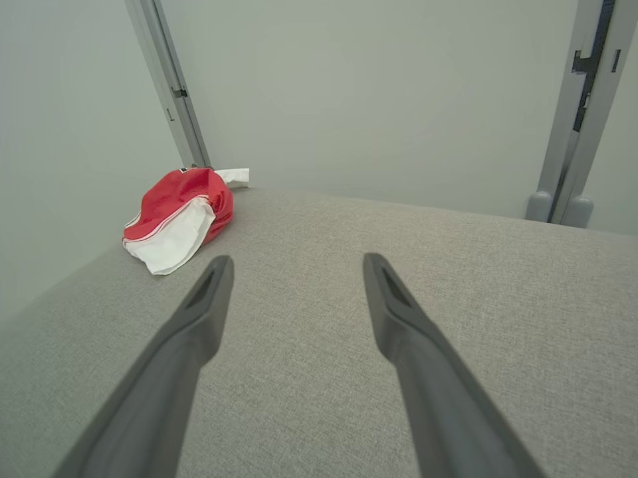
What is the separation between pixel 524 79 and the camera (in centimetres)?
62.5

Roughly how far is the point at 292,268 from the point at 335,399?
160 mm

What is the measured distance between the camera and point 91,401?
0.273 meters

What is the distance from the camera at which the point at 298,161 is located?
0.961 metres

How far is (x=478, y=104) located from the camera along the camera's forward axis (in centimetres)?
68.2

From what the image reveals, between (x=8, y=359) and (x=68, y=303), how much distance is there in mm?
85

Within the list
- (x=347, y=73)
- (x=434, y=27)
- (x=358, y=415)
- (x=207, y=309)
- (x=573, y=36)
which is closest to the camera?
(x=207, y=309)

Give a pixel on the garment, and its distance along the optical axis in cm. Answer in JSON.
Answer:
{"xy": [177, 216], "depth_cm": 47.3}

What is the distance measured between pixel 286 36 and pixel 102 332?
0.755m

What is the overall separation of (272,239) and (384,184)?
1.698 ft

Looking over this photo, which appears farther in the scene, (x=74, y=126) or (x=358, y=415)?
(x=74, y=126)

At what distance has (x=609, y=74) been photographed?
1.868 feet

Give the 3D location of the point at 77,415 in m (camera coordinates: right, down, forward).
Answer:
(-0.213, 0.158, 0.266)

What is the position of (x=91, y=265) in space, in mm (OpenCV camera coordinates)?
(-342, 41, 460)

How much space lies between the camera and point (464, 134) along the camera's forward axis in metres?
0.723

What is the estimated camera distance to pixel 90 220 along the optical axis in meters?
0.765

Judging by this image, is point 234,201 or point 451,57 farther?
point 451,57

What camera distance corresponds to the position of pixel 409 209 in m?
0.474
